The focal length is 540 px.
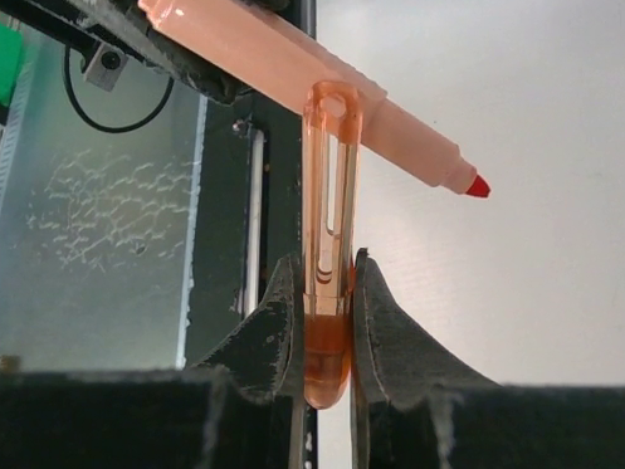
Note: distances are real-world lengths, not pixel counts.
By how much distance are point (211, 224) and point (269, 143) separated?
8.6 cm

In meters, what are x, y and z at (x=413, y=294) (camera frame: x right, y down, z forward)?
(0.066, 0.039, 0.356)

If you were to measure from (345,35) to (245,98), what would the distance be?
0.108 m

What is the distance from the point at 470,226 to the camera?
348 mm

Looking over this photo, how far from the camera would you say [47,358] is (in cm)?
54.7

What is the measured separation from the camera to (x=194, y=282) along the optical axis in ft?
1.527

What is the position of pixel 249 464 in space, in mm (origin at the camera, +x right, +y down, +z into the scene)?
(-4, 15, 35)

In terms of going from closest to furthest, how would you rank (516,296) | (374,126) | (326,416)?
(326,416)
(374,126)
(516,296)

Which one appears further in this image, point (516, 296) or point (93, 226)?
point (93, 226)

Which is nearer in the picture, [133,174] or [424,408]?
[424,408]

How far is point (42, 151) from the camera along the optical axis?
0.681 m

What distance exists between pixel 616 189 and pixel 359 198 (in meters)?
0.179

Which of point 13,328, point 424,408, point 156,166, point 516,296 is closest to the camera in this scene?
point 424,408

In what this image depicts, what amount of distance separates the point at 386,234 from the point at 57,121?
0.499 m

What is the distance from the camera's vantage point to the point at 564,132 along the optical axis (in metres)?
0.331

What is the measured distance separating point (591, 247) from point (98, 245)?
0.451 metres

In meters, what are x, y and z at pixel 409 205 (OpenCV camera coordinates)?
(0.068, -0.021, 0.377)

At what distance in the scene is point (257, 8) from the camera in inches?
4.19

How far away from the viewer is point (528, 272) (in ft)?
1.047

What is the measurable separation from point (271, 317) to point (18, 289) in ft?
1.983

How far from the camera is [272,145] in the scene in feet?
1.537

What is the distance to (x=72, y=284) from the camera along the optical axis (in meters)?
0.560
